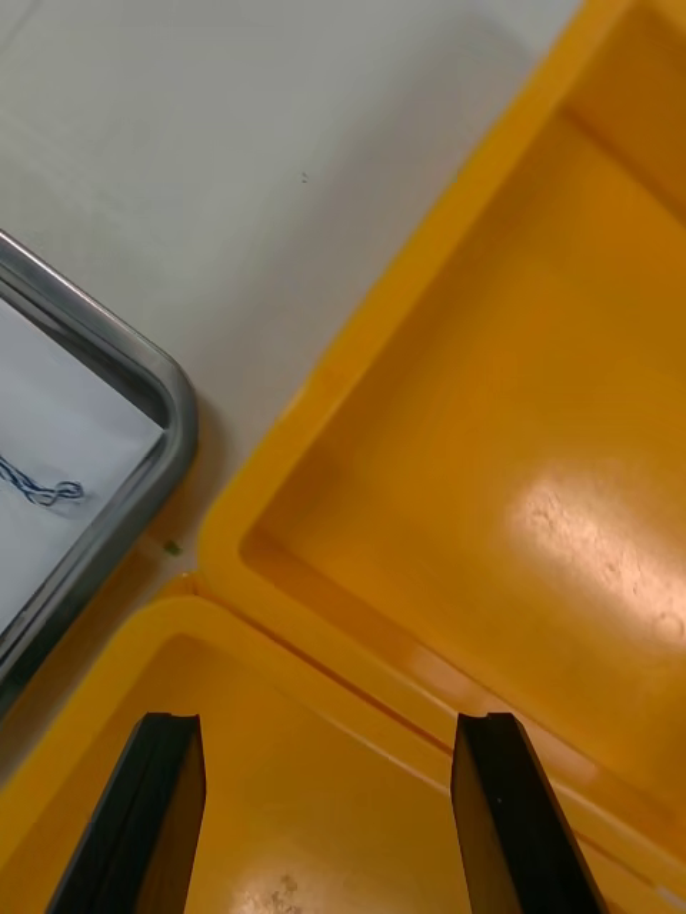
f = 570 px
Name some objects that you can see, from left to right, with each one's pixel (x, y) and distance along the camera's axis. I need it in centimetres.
- blue twisted wire: [43, 496], 26.4 cm
- white paper sheet: [59, 422], 26.3 cm
- metal tray: [137, 370], 24.9 cm
- yellow plastic tray: [322, 800], 29.2 cm
- yellow plastic tray: [475, 499], 29.3 cm

